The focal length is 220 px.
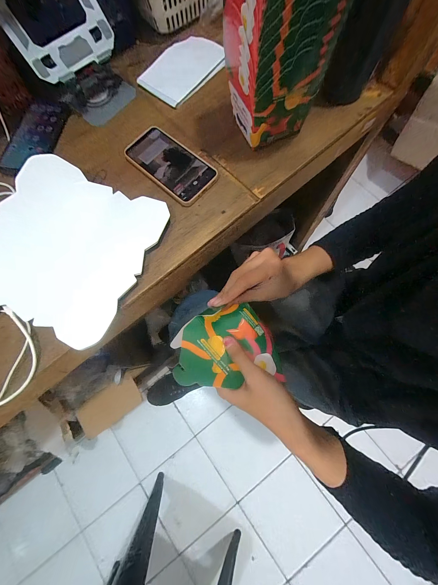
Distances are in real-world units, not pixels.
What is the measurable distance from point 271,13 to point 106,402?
89.5 cm

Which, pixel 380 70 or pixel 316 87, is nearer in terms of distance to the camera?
pixel 316 87

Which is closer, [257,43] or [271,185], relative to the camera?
[257,43]

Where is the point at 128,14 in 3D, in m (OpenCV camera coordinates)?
(-0.170, -0.525, 0.410)

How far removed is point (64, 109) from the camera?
16.10 inches

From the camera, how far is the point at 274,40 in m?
0.222

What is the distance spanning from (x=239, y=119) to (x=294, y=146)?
0.329ft

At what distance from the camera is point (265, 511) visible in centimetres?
87.8

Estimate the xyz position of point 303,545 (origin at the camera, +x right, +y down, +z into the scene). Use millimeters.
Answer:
(324, 965, 829)

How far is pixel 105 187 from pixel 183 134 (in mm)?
164

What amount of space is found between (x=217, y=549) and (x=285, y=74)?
1.385 metres

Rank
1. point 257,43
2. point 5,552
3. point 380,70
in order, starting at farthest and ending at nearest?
point 5,552
point 380,70
point 257,43

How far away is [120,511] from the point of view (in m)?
0.883

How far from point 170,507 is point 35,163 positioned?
1.209 m

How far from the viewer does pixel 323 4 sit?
0.665ft

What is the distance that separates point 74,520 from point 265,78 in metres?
1.487

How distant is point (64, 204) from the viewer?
349 mm

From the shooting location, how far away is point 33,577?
33.10 inches

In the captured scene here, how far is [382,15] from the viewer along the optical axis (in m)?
0.277

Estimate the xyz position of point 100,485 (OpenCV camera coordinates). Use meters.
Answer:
(-0.501, 0.815, 0.918)

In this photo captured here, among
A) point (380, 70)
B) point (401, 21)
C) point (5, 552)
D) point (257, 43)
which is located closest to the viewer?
point (257, 43)

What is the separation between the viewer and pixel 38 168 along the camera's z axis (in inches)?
13.12

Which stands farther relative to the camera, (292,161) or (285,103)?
(292,161)
